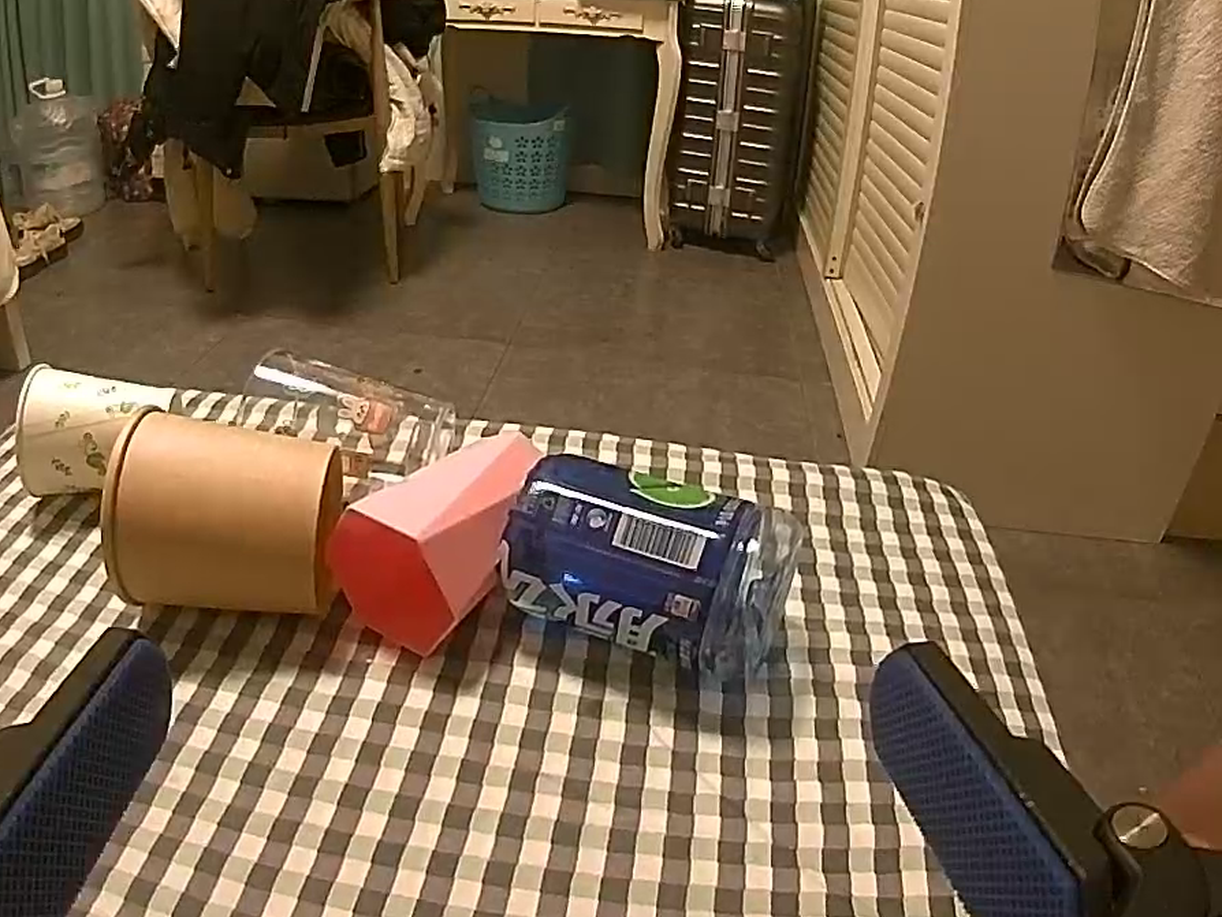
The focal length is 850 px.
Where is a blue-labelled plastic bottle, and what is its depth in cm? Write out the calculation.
Pixel: (643, 573)
Opposite edges: (506, 522), (784, 613)
Span in pixels = sqrt((784 - 506)^2 + (613 - 522)^2) = 293 px
True span ≈ 11.4 cm
Distance from the camera = focal length * true span / span in pixels = 850 * 11.4 / 293 = 33.1 cm
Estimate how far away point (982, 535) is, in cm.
40.3
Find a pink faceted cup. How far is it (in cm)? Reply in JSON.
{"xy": [436, 539], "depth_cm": 31.3}
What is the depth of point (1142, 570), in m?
1.11
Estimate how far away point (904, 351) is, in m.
1.11
